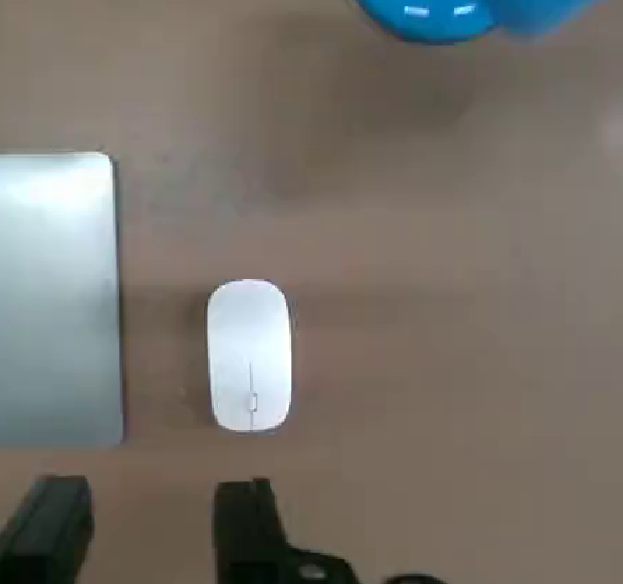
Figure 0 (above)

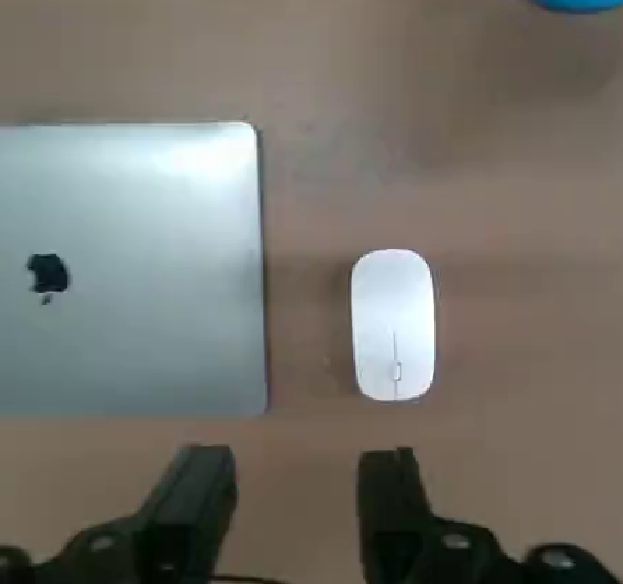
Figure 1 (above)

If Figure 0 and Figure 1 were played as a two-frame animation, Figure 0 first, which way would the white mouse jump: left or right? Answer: Right
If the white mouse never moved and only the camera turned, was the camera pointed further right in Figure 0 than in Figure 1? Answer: Yes
